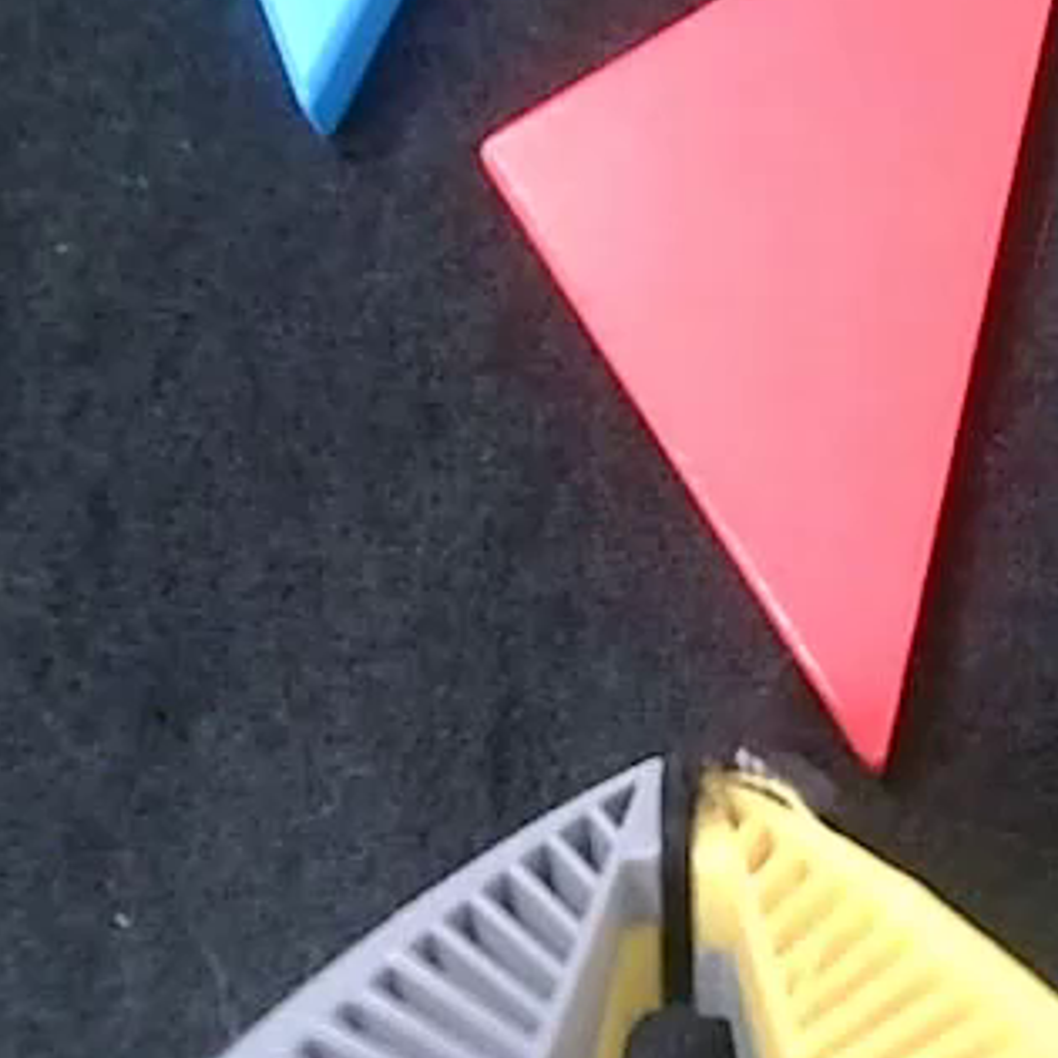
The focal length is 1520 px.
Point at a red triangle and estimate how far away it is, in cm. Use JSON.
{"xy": [767, 203], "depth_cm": 14.3}
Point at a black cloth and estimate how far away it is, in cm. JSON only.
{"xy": [213, 549], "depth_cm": 14.7}
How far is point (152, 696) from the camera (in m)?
0.146
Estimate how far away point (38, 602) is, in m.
0.147
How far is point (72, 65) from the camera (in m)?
0.153
